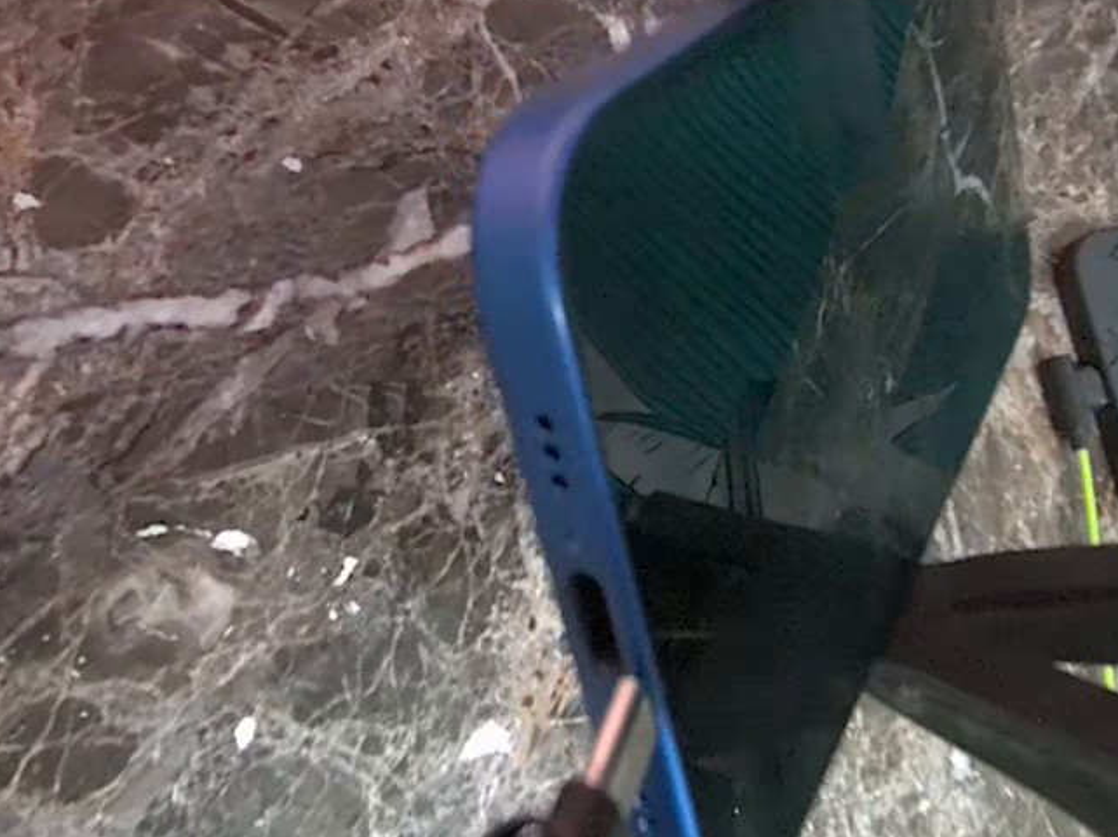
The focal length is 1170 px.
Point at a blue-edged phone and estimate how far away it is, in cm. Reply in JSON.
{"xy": [751, 211], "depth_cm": 10.5}
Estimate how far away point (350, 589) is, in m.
0.20
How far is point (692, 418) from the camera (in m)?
0.10
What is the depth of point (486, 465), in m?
0.22
